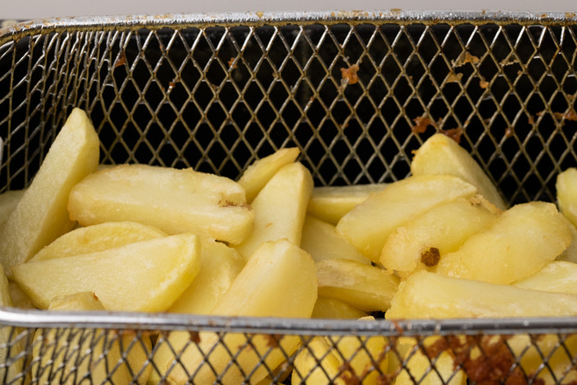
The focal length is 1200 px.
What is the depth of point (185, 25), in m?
0.48
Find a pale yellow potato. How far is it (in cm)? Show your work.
Pixel: (164, 201)
Endpoints: (71, 191), (252, 212)
Span in pixels = sqrt((252 - 71)^2 + (212 - 191)^2) = 182 px
Actual span ≈ 6.7 cm
Depth = focal length * actual span / span in pixels = 1200 * 6.7 / 182 = 44.2 cm
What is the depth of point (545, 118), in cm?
50.4
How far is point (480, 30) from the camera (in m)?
0.49
